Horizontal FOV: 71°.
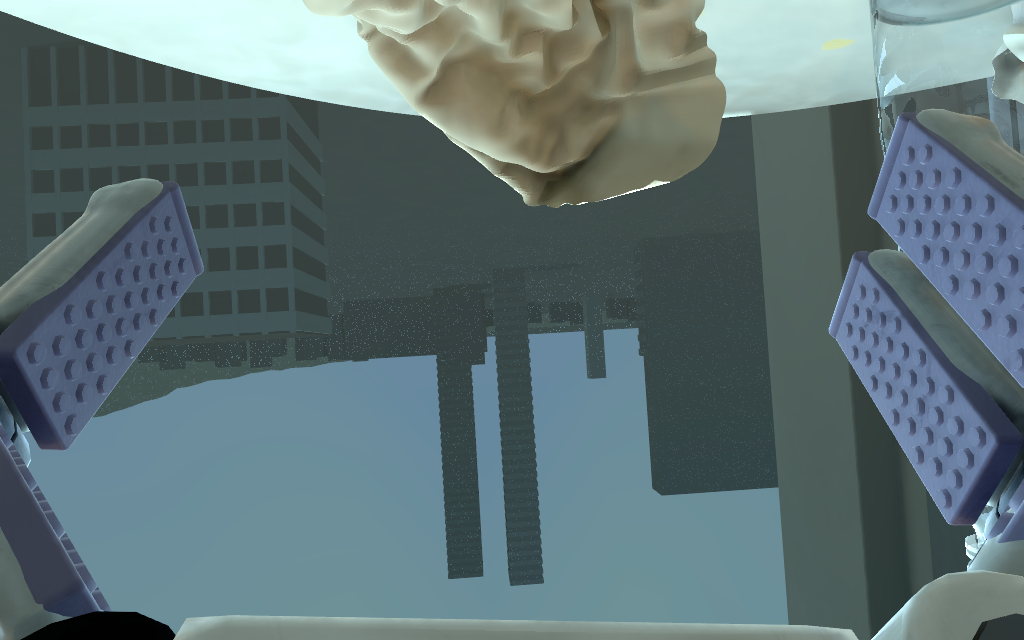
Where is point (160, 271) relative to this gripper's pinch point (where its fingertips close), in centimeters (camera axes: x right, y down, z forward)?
(-6.1, 0.9, -1.1)

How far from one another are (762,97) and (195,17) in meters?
0.28

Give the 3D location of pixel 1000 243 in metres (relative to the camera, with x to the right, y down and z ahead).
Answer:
(0.063, -0.010, 0.091)

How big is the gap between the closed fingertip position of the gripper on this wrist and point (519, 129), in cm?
13.4

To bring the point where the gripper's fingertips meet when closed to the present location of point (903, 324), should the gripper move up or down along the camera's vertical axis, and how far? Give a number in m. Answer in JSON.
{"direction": "down", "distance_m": 0.017}

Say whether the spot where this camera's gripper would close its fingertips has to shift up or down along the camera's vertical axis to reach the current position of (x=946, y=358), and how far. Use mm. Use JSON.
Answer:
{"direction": "down", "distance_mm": 22}

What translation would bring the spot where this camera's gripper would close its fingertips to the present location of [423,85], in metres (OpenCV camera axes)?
(-0.031, -0.060, 0.102)

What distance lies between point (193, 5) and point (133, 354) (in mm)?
187

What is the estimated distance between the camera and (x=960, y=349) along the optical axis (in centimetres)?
10.6

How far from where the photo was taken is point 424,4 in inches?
7.81

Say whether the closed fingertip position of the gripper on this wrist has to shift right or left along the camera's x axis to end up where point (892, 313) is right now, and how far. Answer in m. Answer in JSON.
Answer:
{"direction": "right", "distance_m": 0.061}

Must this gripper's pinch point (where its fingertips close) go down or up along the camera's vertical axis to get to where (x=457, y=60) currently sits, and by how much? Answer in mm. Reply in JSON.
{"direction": "up", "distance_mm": 69}

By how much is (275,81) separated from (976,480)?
1.016 ft

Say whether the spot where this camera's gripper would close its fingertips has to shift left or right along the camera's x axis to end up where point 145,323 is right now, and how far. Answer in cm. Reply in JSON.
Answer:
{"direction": "left", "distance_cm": 6.1}

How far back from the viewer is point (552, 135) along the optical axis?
0.27 metres

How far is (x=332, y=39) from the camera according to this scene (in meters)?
0.28

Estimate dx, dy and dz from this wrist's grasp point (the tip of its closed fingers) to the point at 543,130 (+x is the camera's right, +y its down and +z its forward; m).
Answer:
(0.010, -0.053, 0.133)

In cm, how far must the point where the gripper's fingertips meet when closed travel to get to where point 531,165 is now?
14.2

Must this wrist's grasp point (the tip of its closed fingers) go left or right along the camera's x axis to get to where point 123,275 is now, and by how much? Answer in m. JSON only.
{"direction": "left", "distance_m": 0.061}

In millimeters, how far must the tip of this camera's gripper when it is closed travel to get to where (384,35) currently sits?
124
